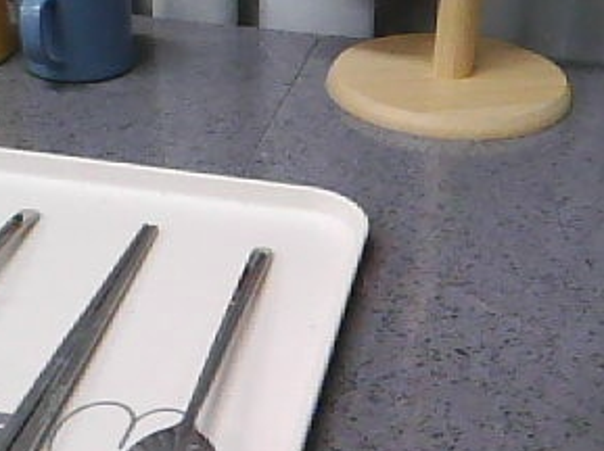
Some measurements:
Which has the larger distance to the camera, the surface at column 573, row 86 or the surface at column 567, row 247? Answer: The surface at column 573, row 86
Compute the depth of the surface at column 224, row 134 in camera coordinates. Roughly is fine. Spell it out. Answer: Fifty-seven centimetres
How far is the surface at column 588, row 320 to the surface at column 224, row 134? Roughly is fine. Spell it out. Answer: Twenty-four centimetres
Looking at this photo, what's the depth of the surface at column 588, row 320? Roughly is fine. Spell it out. Answer: Forty-two centimetres
Which object lies further away from the lens, the surface at column 237, row 9 or the surface at column 55, row 343? Answer: The surface at column 237, row 9
What is the depth value of the surface at column 51, row 282? Roughly is fine. Spell it out. Answer: Forty-four centimetres
